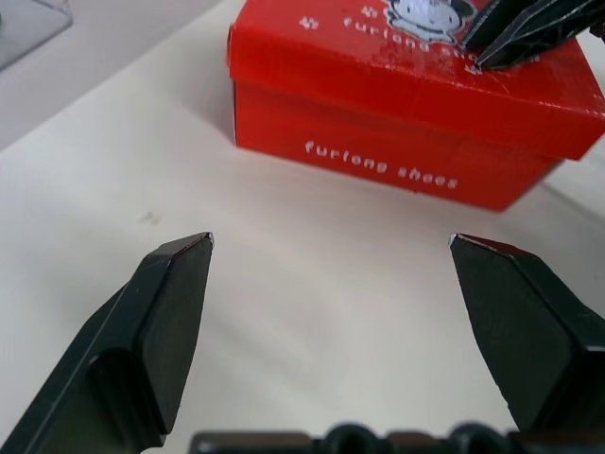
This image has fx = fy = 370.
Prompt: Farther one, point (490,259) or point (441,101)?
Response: point (441,101)

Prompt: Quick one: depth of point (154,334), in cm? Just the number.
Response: 6.4

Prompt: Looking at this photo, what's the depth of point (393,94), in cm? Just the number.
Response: 19.2

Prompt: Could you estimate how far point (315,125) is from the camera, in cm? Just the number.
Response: 22.1

